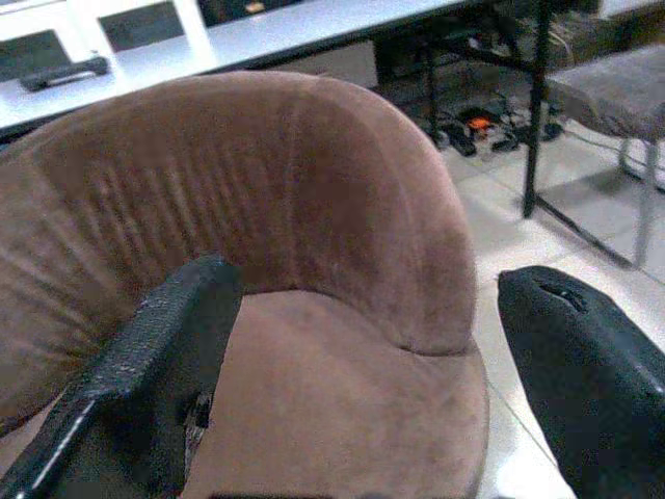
- How far away from the viewer does the point at 294,391 sit? (in millimetres)
= 569
- What's the depth to the point at 59,31? (in millimetres)
= 1287
- Could you tell me how far apart the point at 59,31 and the point at 637,64 really are? (in millimetres)
= 1655
- Measured from the camera, is the point at 637,64 farther than the point at 336,142? Answer yes or no.
= yes
- Verify: the point at 645,95 has smaller depth from the camera than the point at 24,381. Answer yes or no.
= no
- If you measured straight from the point at 336,142 to the point at 645,95 with a ruler, what would you get? (in millimetres)
= 858
